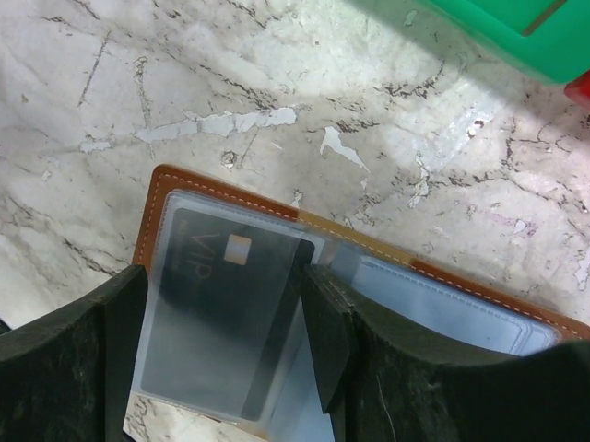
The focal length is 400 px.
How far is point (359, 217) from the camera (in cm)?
14.4
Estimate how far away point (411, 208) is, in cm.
13.8
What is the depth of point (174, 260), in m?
0.16
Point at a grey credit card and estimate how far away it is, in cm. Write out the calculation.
Location: (225, 306)
Edges: (157, 299), (287, 332)
Apparent span = √((287 - 157)² + (332 - 299)²) = 134 px
True span ≈ 5.4 cm
Depth = focal length · true span / apparent span = 400 · 5.4 / 134 = 16.1 cm
